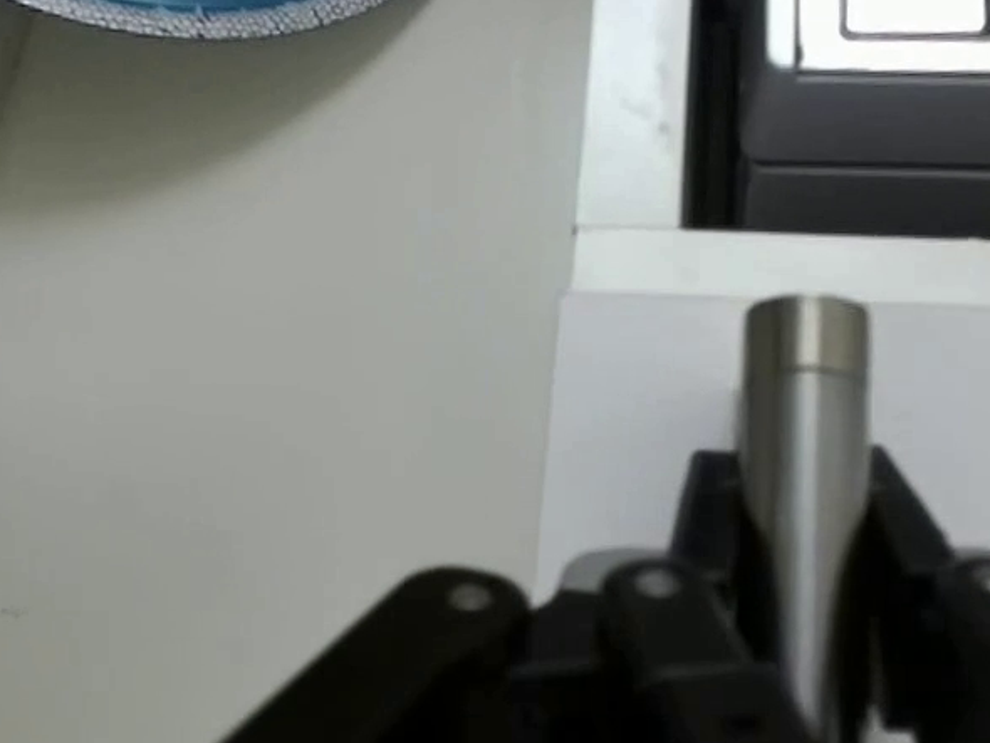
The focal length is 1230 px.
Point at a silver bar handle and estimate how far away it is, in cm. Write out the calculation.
Location: (806, 406)
Edge pixels: (752, 514), (861, 514)
Apparent span = 861 − 752 = 109 px
Physical span ≈ 1.3 cm
Distance = focal length × physical span / apparent span = 1230 × 1.3 / 109 = 14.7 cm
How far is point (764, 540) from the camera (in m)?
0.145
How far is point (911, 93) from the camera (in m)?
0.240
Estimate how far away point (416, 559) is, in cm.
57.8
